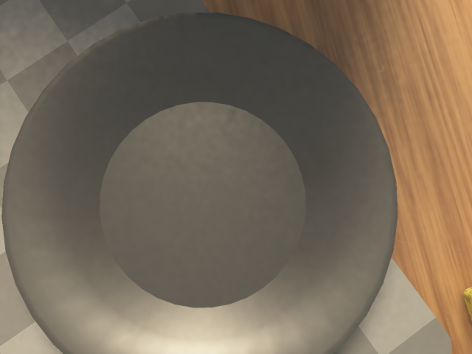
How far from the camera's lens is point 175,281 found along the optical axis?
0.21m

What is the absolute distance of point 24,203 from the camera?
19.8cm

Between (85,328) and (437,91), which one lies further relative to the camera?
(437,91)

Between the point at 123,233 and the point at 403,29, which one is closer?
the point at 123,233

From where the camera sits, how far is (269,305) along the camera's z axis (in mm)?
203

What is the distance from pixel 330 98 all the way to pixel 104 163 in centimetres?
10.4

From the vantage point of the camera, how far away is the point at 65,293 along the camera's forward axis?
0.20 meters

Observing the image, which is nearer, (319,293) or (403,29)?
(319,293)

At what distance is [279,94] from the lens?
0.21 meters

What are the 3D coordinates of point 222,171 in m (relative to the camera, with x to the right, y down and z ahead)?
(-0.006, -0.002, 0.214)

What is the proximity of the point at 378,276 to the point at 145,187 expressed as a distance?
10.6cm

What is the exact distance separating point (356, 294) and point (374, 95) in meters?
0.09

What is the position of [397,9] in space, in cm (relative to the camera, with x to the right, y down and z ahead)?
(7.8, -8.1, 23.1)

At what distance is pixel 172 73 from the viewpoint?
0.21 m

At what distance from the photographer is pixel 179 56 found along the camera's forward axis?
21.1 cm

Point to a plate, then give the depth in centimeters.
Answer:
[200, 195], 21.2 centimeters

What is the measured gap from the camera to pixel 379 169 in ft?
0.66

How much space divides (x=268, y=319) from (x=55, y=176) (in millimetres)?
109
